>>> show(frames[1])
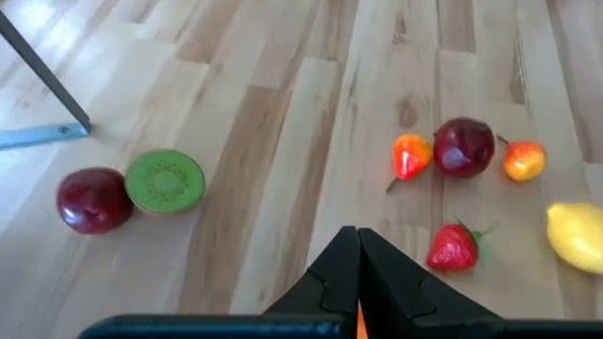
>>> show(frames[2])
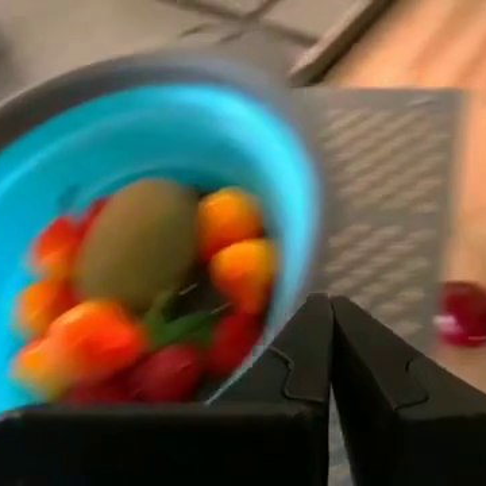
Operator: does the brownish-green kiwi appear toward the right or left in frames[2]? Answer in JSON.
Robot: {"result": "left"}
